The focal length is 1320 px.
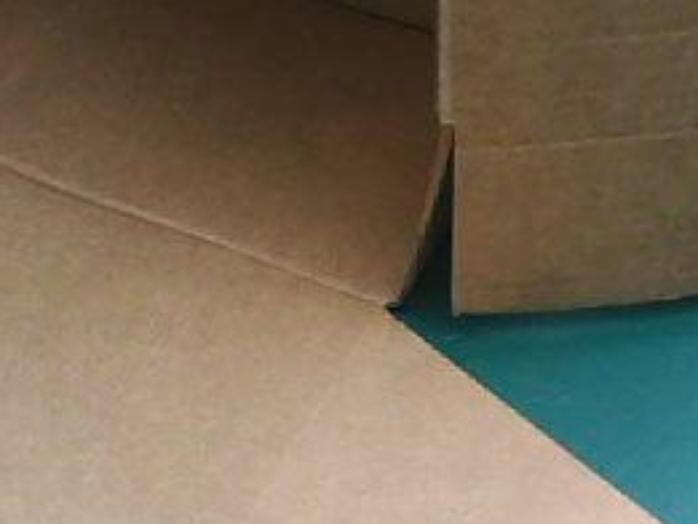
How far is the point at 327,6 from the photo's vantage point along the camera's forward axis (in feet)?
1.309

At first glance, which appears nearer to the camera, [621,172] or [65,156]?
[621,172]

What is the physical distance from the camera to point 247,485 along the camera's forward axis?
0.295 metres

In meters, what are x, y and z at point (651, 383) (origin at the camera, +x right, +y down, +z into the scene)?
(0.071, 0.029, 0.308)

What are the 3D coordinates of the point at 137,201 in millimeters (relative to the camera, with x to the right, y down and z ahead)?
(-56, -16, 352)

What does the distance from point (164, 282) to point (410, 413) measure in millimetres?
74

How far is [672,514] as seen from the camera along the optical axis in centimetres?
28.6

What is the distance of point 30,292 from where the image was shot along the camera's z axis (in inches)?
13.13

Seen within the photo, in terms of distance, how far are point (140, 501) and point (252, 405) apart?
0.035 m

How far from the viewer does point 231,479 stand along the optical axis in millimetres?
297

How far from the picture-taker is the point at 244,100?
0.375m

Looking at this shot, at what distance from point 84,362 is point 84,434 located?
0.068ft

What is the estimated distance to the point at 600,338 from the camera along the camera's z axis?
0.317 metres

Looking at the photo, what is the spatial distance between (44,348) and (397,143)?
11.0 centimetres

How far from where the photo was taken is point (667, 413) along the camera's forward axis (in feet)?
0.993

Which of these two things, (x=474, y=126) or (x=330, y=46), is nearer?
(x=474, y=126)

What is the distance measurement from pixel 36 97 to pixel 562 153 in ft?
0.563

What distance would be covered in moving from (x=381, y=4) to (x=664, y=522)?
18.1cm

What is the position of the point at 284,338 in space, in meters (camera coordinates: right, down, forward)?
(-0.016, 0.019, 0.321)

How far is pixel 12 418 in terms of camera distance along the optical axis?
12.20 inches

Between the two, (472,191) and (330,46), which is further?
(330,46)
